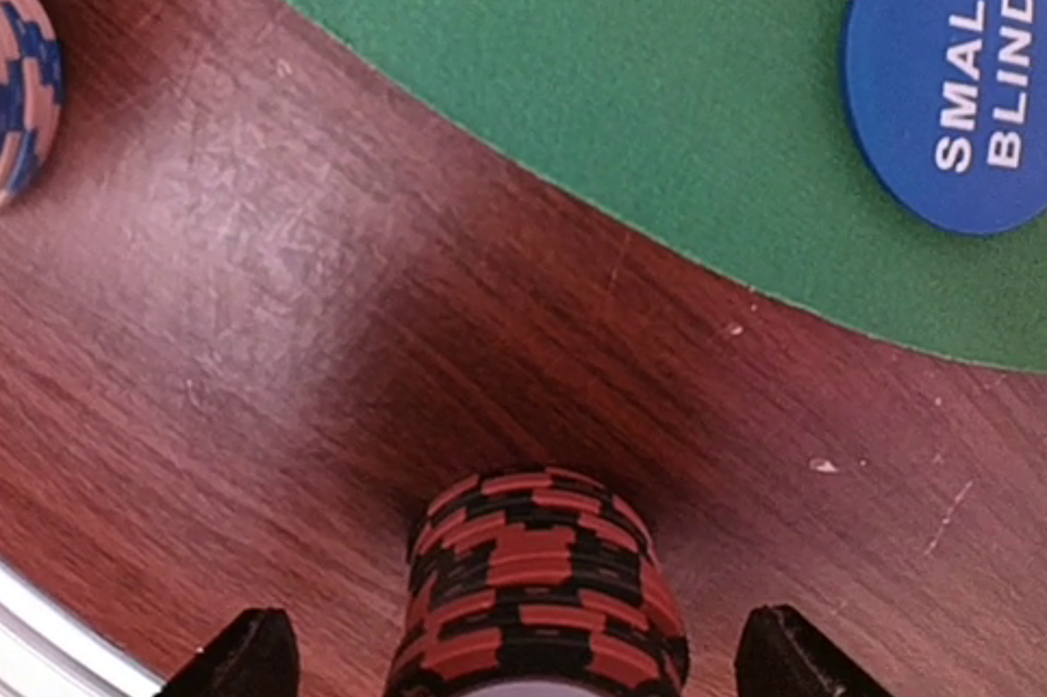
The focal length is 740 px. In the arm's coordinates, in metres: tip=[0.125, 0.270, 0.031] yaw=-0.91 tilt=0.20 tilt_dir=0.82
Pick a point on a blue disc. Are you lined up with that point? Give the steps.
Blue disc: at (969, 40)
Going straight down, the gripper lands at: (517, 656)
Offset right in the image ≈ 0.066 m
Offset up in the image ≈ 0.084 m
Image right, in the arm's axes = (cos(yaw), sin(yaw)) = (cos(-0.91), sin(-0.91)) = (0.614, -0.790)
Image up, in the arm's axes = (-sin(yaw), cos(yaw)) = (0.790, 0.614)
Move = offset right × image right + offset up × image up = 0.066 × (0.614, -0.790) + 0.084 × (0.790, 0.614) = (0.107, -0.001) m
Goal = tip + move = (0.125, 0.270) + (0.107, -0.001) = (0.232, 0.269) m
Distance to move = √(0.107² + (-0.001)²) = 0.107 m
Lined up (within 0.02 m)? 0.107 ≥ 0.02, so no
